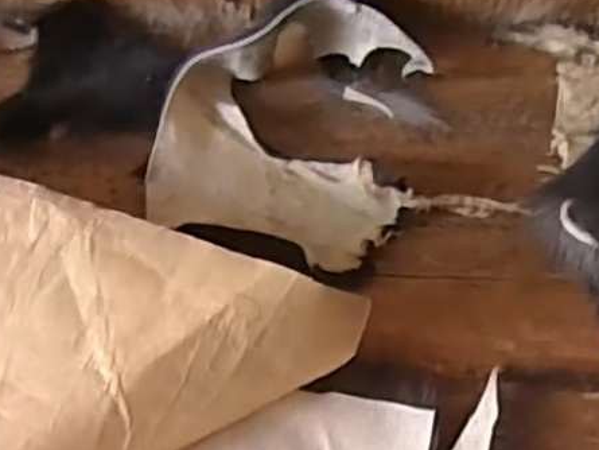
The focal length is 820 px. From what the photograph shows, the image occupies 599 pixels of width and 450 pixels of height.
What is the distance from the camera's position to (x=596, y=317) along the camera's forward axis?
0.388 meters

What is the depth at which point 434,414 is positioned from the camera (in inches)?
13.95

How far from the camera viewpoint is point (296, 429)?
0.358m

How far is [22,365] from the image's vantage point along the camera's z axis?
0.328 metres

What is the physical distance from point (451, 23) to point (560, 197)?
161 millimetres

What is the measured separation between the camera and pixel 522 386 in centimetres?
36.9

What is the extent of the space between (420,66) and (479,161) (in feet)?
0.198

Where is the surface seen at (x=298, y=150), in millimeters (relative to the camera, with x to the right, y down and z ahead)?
(-1, -40, 447)

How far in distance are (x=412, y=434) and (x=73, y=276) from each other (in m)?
0.161

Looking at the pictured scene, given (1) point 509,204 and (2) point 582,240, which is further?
(1) point 509,204

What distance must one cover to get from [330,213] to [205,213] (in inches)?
2.47

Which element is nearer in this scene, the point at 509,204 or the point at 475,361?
the point at 475,361

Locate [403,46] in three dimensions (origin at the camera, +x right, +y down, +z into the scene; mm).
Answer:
(56, -96, 453)

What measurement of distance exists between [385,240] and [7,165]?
212 mm

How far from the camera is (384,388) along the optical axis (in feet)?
1.201

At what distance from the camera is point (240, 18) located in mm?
489

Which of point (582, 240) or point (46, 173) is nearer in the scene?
point (582, 240)

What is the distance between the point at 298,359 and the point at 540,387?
0.115 m

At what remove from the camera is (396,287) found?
1.316ft

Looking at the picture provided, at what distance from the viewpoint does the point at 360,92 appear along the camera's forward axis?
1.532ft

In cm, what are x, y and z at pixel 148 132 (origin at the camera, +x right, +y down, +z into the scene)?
(-8.2, -5.0, 44.8)
